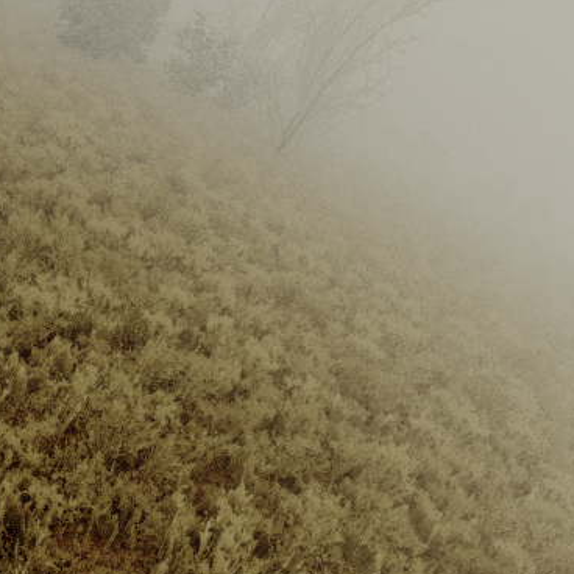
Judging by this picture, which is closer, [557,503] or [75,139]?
[557,503]

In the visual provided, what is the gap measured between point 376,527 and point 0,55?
15.5m

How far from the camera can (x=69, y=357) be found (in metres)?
4.99

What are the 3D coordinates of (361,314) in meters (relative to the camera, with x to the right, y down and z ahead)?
(1.20, 0.40, 9.00)

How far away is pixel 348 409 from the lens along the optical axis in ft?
23.0

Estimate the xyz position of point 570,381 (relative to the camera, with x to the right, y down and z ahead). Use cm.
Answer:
(598, 191, 1236)

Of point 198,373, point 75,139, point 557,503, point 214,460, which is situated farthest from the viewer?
point 75,139

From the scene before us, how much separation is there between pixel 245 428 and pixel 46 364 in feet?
6.92

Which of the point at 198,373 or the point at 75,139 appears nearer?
the point at 198,373

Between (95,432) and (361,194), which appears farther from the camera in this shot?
(361,194)

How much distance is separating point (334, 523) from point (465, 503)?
1863 millimetres

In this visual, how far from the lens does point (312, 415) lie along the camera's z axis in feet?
19.2

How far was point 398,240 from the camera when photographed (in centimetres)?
1634

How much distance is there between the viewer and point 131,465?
476 cm

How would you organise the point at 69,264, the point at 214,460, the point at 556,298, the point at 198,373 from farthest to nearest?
the point at 556,298, the point at 69,264, the point at 198,373, the point at 214,460

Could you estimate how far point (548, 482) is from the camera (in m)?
7.72

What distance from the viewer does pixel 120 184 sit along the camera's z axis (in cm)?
983

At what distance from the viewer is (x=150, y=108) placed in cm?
1630

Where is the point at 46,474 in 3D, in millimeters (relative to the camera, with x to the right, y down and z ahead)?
(-2061, 1582, 4206)

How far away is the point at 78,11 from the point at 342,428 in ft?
68.5

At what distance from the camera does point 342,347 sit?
836 centimetres
